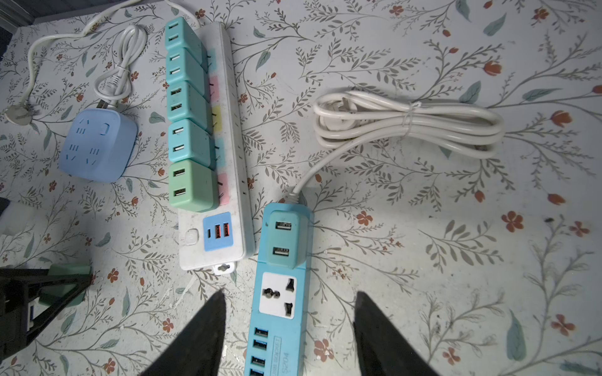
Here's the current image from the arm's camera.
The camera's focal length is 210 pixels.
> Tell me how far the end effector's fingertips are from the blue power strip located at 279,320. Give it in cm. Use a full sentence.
The distance from the fingertips to the blue power strip located at 279,320 is 11.9 centimetres.
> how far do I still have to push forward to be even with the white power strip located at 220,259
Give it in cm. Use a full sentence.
Depth-wise, along the approach, the white power strip located at 220,259 lies in front of the fingers by 10.1 centimetres.
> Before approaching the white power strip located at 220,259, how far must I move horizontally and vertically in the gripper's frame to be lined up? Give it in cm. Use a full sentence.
In the gripper's frame, pointing the fingers straight at the white power strip located at 220,259 calls for a shift of 7.0 centimetres left and 7.6 centimetres down.
